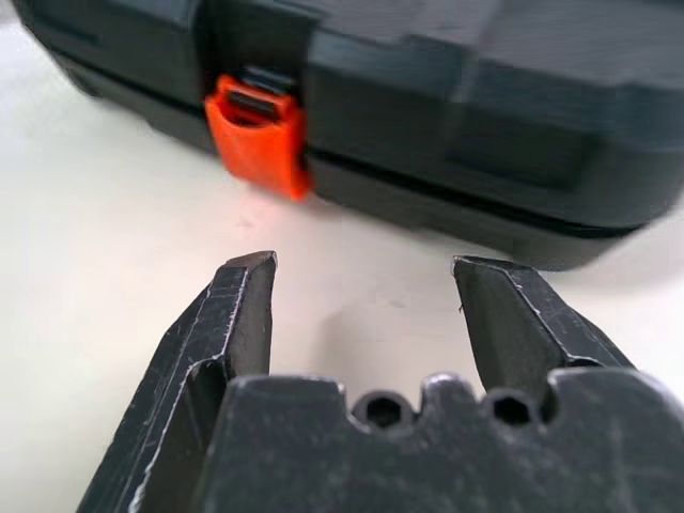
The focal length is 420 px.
Q1. Which is farther from the spot the photo was taken from, the orange latch at (255, 126) or pixel (451, 72)?
a. pixel (451, 72)
b. the orange latch at (255, 126)
A1. b. the orange latch at (255, 126)

Q2. What's the length of the vector from pixel (501, 364) to the orange latch at (255, 126)?
a. 2.0cm
b. 8.9cm
c. 4.2cm
d. 0.9cm
A2. b. 8.9cm

Q3. Figure out the depth difference between pixel (501, 364) and the closer pixel (280, 406)
a. 2.7cm
b. 1.3cm
A3. a. 2.7cm

Q4. Could you estimate how far pixel (280, 160) is from the camera?
a. 7.9cm
b. 12.3cm
A4. b. 12.3cm

Q5. What's the depth of pixel (239, 206) in this frame?
a. 14.4cm
b. 25.5cm
c. 8.2cm
d. 4.6cm
A5. a. 14.4cm

Q6. distance from camera to pixel (184, 35)?
a. 24.2cm
b. 2.4cm
c. 11.1cm
d. 5.1cm
A6. c. 11.1cm

Q7. How far off is pixel (572, 338) from whoever took this picture?
a. 6.5cm
b. 4.1cm
A7. a. 6.5cm

